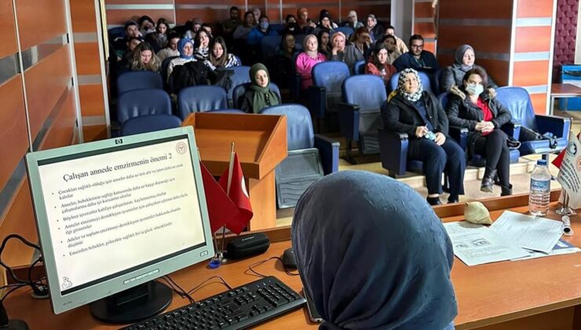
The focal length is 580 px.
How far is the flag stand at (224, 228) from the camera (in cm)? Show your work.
Edge pixels: (235, 142), (213, 267)
Actual size ≈ 40.0 cm
Apparent size = √((235 − 213)² + (267 − 142)²) = 127 px
Distance = focal length × actual size / apparent size = 580 × 40.0 / 127 = 182.7 cm
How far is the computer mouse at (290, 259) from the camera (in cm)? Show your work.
Edge pixels: (289, 247), (294, 269)
Actual size ≈ 6.6 cm
Apparent size = √((294 − 289)² + (269 − 247)²) = 23 px
Distance = focal length × actual size / apparent size = 580 × 6.6 / 23 = 166.4 cm
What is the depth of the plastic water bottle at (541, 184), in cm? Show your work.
Edge pixels: (542, 159), (538, 216)
Actual size ≈ 20.8 cm
Apparent size = √((542 − 538)² + (216 − 159)²) = 57 px
Distance = focal length × actual size / apparent size = 580 × 20.8 / 57 = 211.6 cm
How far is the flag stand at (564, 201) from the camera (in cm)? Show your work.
Edge pixels: (563, 189), (563, 216)
Actual size ≈ 9.9 cm
Apparent size = 216 − 189 = 27 px
Distance = focal length × actual size / apparent size = 580 × 9.9 / 27 = 212.7 cm
